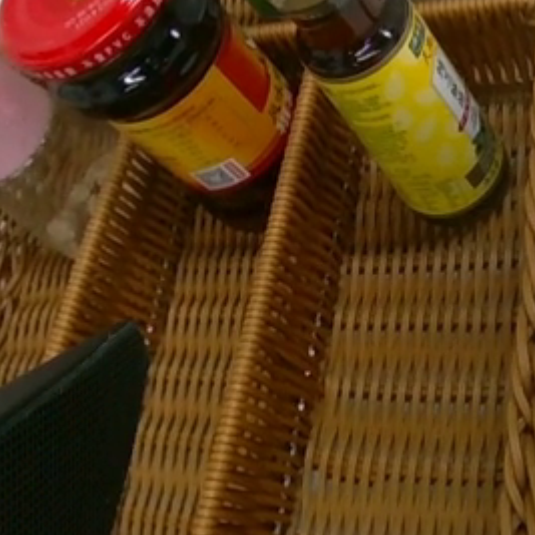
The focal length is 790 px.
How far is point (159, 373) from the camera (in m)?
0.34
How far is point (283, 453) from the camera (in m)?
0.28
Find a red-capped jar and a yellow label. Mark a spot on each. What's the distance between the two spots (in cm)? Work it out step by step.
Red-capped jar: pixel (113, 17), depth ≈ 23.1 cm
Yellow label: pixel (411, 111), depth ≈ 24.4 cm
Gap across the image ≈ 9.2 cm
Depth gap = 24.4 − 23.1 = 1.3 cm
Straight-line distance = √(gap across the image² + depth gap²) = √(9.2² + 1.3²) = 9.3 cm
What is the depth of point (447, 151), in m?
0.27
